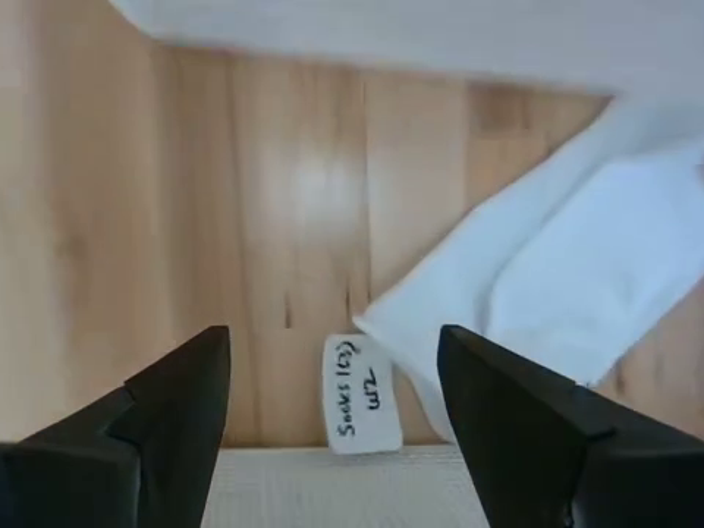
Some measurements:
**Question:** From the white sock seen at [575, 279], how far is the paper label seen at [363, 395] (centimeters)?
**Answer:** Straight line: 11.0 centimeters.

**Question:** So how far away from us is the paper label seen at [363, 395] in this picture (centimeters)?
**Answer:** Approximately 19.9 centimeters.

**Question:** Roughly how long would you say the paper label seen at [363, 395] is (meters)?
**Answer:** 0.048 meters, roughly.

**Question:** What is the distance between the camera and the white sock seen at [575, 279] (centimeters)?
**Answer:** The white sock seen at [575, 279] sits about 21.3 centimeters away.

